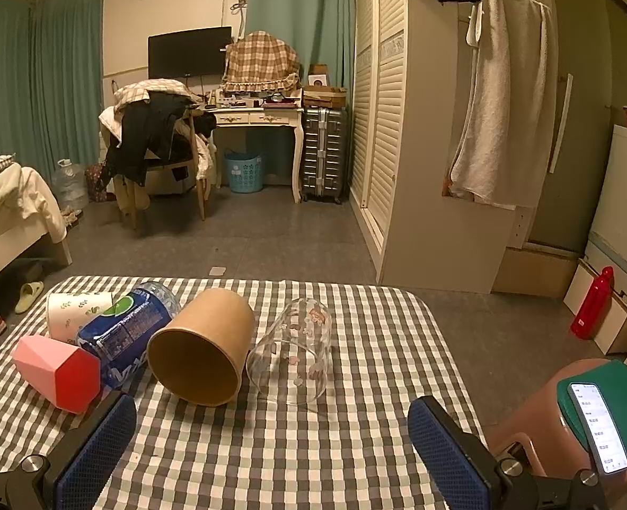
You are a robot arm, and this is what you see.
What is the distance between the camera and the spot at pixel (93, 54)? ~2.19 meters
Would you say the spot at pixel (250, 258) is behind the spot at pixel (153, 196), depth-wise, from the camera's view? No
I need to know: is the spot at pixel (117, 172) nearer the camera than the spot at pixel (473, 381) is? No
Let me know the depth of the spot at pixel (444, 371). ~0.33 meters
